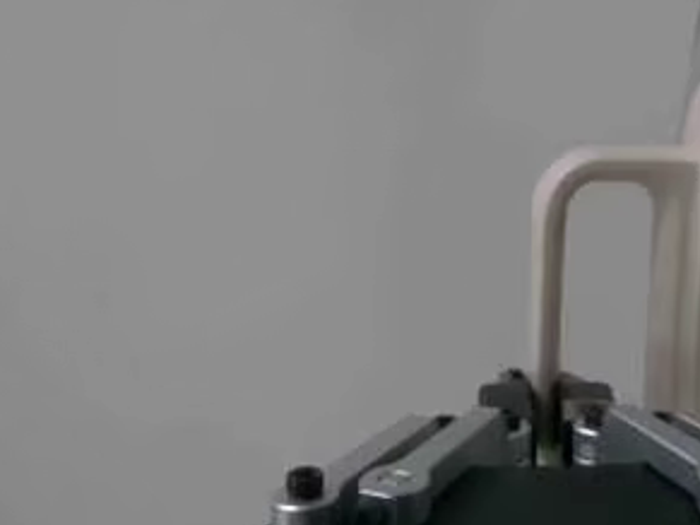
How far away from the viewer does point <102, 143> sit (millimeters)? The camera is 605 mm from point <102, 143>.
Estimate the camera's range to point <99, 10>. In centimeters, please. The camera is 58 cm from point <99, 10>.
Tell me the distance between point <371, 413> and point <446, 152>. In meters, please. Just about 0.21 m.
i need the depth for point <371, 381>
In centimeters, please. Maybe 61 cm.
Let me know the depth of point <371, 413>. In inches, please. Its depth is about 24 in.
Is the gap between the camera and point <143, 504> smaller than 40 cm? no
